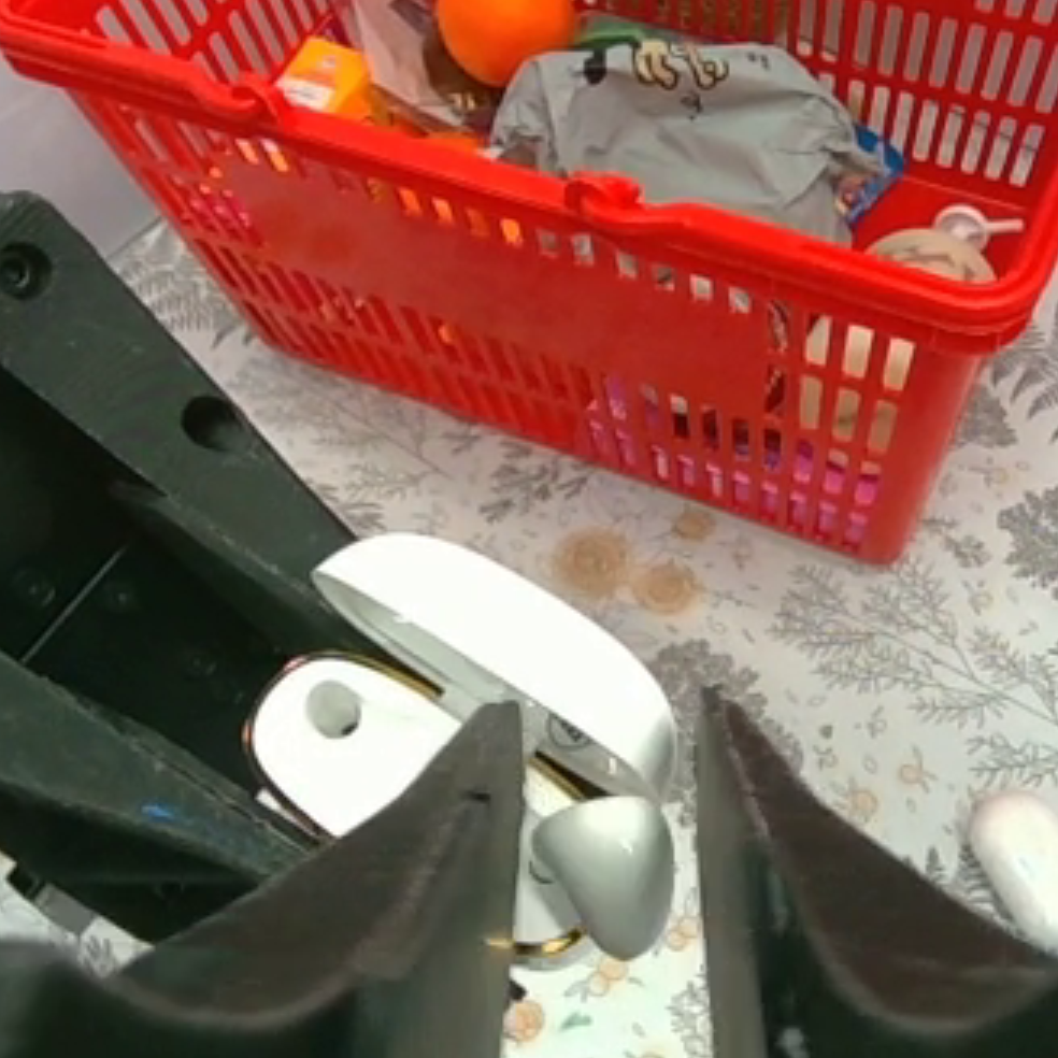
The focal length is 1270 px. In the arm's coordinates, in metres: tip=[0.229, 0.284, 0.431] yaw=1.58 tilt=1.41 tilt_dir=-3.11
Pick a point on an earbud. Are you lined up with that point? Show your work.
Earbud: at (608, 849)
Going straight down, the gripper lands at: (609, 730)
Error right in the picture ≈ -0.001 m
Error up in the picture ≈ -0.012 m
Picture right, in the arm's axes = (cos(yaw), sin(yaw)) = (cos(1.58), sin(1.58)) = (-0.009, 1.000)
Picture up, in the arm's axes = (-sin(yaw), cos(yaw)) = (-1.000, -0.009)
Move = error right × picture right + error up × picture up = -0.001 × (-0.009, 1.000) + (-0.012) × (-1.000, -0.009) = (0.012, -0.001) m
Target = tip + move = (0.229, 0.284) + (0.012, -0.001) = (0.241, 0.283) m
Length of the move = √(0.012² + (-0.001)²) = 0.012 m
Lined up (within 0.02 m)? 0.012 < 0.02, so yes
